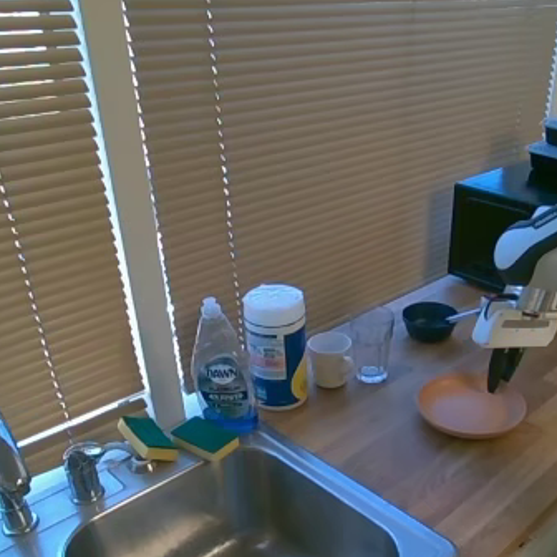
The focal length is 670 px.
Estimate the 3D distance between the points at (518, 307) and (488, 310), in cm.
6.3
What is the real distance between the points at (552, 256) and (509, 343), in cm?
21.5
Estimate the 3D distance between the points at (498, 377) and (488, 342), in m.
0.102
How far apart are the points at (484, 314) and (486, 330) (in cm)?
2.8
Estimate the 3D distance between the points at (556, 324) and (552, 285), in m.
0.209
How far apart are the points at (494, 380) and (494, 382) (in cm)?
0.3
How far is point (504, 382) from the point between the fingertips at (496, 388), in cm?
2.0
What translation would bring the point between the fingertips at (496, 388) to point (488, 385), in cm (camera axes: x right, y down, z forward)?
-1.8, -0.6, -0.9
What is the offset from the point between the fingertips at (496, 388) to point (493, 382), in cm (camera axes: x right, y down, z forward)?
-1.1, -1.3, -2.1
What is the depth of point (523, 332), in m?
1.189
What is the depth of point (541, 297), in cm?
113.7
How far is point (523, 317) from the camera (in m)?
1.170
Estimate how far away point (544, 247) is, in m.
0.961
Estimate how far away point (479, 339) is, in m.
1.143
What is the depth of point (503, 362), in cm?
120.5
